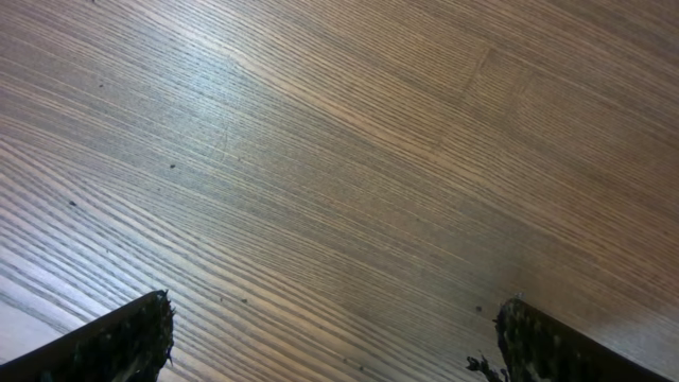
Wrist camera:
The camera sees pixel <154, 181> at a depth of 0.25 metres.
Straight-line distance, pixel <219, 202> to pixel <629, 225>: 0.31 metres.
Relative to the camera, pixel <400, 254> sits at a depth of 0.26 metres.
Along the camera's viewing axis, pixel <629, 225> is 0.26 metres out.
Pixel <402, 339> sits 0.26 metres from the camera.
